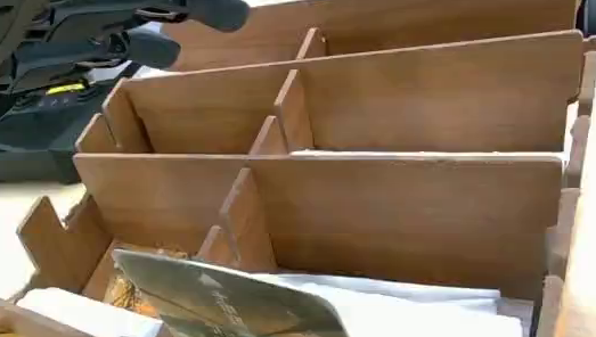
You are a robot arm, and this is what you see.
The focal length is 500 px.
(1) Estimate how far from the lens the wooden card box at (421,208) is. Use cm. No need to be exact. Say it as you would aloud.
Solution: seventeen centimetres
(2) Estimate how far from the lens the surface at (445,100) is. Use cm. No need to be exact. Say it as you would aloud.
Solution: twenty centimetres
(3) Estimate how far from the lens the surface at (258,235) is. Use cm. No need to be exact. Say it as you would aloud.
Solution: nineteen centimetres
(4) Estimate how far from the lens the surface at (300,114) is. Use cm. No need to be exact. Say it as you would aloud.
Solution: twenty-one centimetres
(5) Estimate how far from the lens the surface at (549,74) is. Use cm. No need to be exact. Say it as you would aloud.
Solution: eighteen centimetres
